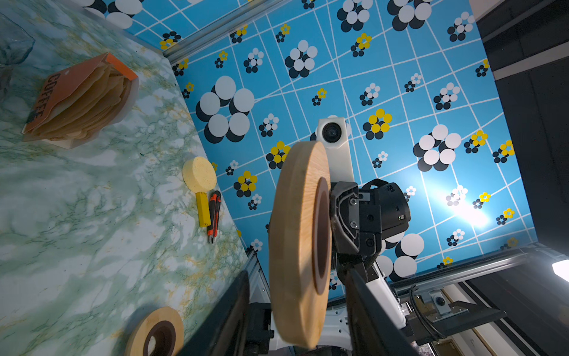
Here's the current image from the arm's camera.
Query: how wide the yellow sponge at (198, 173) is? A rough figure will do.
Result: 9 centimetres
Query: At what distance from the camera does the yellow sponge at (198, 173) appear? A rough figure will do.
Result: 56 centimetres
